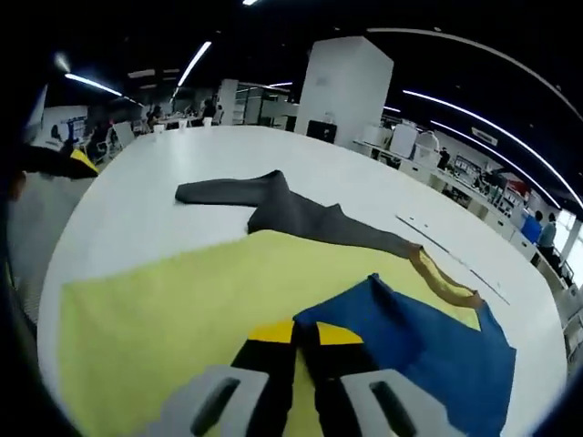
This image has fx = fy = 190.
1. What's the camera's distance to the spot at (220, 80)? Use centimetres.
421.7
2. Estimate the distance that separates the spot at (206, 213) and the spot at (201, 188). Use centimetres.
6.9
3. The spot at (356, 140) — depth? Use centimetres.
231.4
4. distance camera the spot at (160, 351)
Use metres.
0.081
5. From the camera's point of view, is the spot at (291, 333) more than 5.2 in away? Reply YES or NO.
NO.
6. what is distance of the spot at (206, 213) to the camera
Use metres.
0.223
